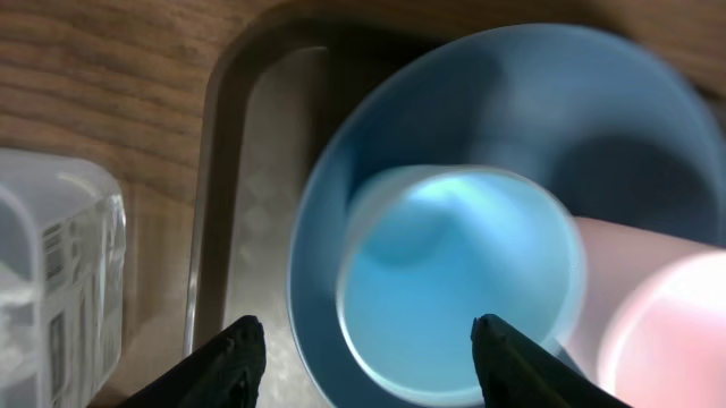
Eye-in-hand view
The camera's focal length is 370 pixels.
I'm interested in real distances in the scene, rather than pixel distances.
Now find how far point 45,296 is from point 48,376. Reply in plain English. In the real scene, point 48,376 and point 45,296 are separated by 0.030 m, point to point.
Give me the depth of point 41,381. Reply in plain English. Measured from the camera, point 41,381 is 0.121 m away.
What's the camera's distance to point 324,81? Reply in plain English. In this image, the depth of point 324,81 is roughly 0.176 m.
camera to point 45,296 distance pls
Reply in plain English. In camera coordinates, point 45,296 has a depth of 0.117 m.
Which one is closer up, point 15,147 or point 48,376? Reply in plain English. Depth-wise, of point 15,147 and point 48,376, the nearer is point 48,376.
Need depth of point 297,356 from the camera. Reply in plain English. Point 297,356 has a depth from the camera of 0.205 m.
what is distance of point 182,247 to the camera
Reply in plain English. In camera coordinates, point 182,247 has a depth of 0.183 m.
